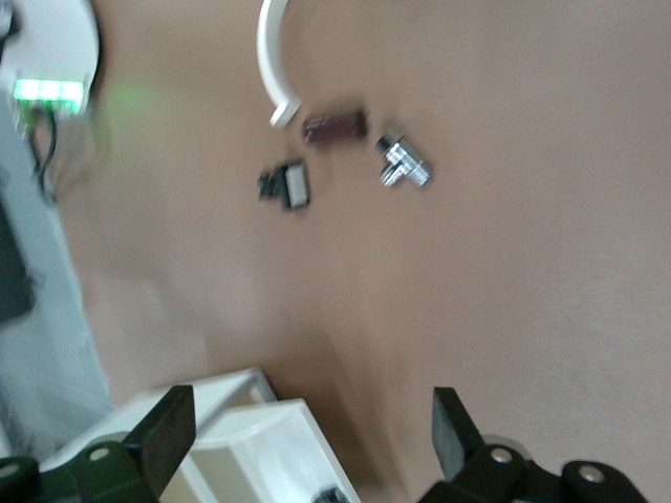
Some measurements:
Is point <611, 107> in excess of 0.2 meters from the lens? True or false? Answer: true
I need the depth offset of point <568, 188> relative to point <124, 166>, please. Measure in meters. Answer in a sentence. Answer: My estimate is -0.267 meters.
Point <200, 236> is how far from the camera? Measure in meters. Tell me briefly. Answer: About 0.569 meters.
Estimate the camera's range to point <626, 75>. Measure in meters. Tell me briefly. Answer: Close to 0.294 meters.
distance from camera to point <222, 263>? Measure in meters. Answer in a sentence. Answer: That's 0.566 meters.
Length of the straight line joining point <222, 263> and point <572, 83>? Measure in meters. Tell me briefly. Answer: Just about 0.450 meters.
